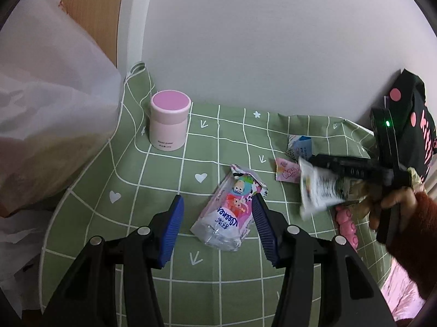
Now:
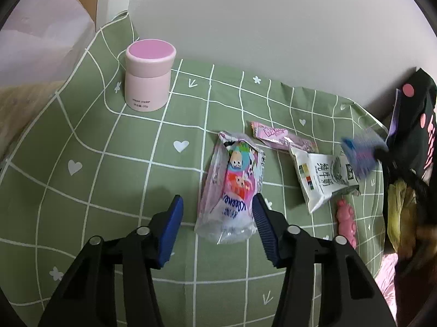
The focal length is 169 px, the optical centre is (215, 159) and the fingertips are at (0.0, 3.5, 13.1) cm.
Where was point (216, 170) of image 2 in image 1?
[221, 192]
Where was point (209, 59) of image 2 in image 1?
[215, 100]
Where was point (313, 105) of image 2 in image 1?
[308, 129]
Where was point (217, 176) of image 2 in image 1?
[221, 196]
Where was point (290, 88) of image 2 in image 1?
[286, 117]
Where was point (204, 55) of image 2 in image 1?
[211, 96]
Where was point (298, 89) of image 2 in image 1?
[293, 117]
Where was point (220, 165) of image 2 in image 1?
[226, 188]
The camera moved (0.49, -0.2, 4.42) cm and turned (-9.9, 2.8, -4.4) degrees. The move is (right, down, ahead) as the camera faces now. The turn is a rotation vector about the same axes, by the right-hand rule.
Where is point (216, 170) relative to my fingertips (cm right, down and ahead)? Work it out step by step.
In image 1: (221, 192)
Lens distortion: small
Without the rotation = (221, 192) rotated by (9.9, -2.8, 4.4) degrees = (211, 162)
Parallax in y = 162 − 170 = -8 px, too small to triangulate
Estimated depth ≈ 15.0 cm
Right of the camera = (x − centre x) × depth ÷ focal length = (216 − 215) × 15.0 ÷ 169 = 0.1 cm
Down from the camera = (y − centre y) × depth ÷ focal length = (170 − 159) × 15.0 ÷ 169 = 1.0 cm
Offset = (right, down, depth) − fingertips = (0.1, 1.0, 15.0) − (0.0, 3.5, 13.1) = (0.1, -2.5, 1.9) cm
If I closed now, would that point be between the fingertips? no
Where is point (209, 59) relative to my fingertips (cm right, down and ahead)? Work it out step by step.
In image 1: (215, 100)
Lens distortion: too large to triangulate
Estimated depth ≈ 22.5 cm
Right of the camera ≈ -1.0 cm
Down from the camera ≈ -15.3 cm
Offset = (right, down, depth) − fingertips = (-1.0, -15.3, 22.5) − (0.0, 3.5, 13.1) = (-1.0, -18.8, 9.4) cm
If I closed now, would that point be between the fingertips? no
